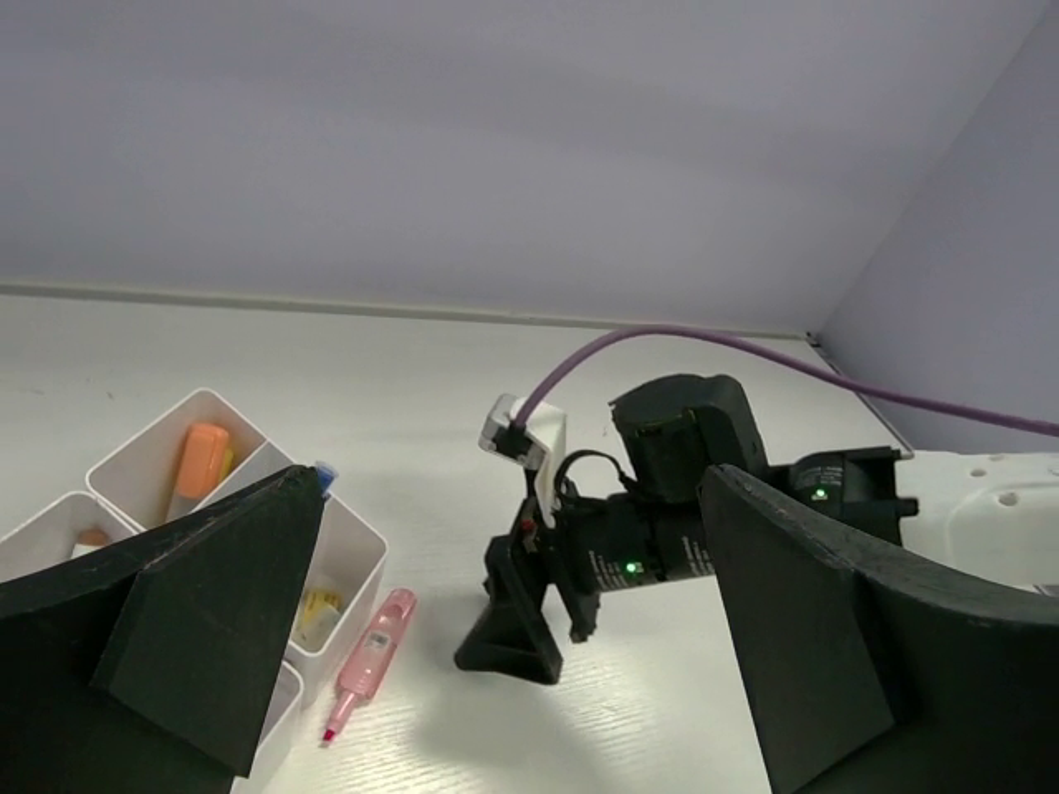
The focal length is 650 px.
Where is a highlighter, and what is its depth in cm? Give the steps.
Location: (204, 454)
Edges: (179, 470), (219, 480)
Size in pixels = √((219 - 179)² + (480 - 470)²) = 41 px
Real size ≈ 2.3 cm
Depth = focal length · real size / size in pixels = 650 · 2.3 / 41 = 36.5 cm
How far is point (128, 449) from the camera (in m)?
0.346
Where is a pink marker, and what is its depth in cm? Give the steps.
Location: (366, 669)
Edges: (328, 741), (405, 589)
Size in pixels = √((405 - 328)² + (741 - 589)²) = 170 px
Real size ≈ 11.4 cm
Depth = focal length · real size / size in pixels = 650 · 11.4 / 170 = 43.6 cm
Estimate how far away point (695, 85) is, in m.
0.696
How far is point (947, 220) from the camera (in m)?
0.867
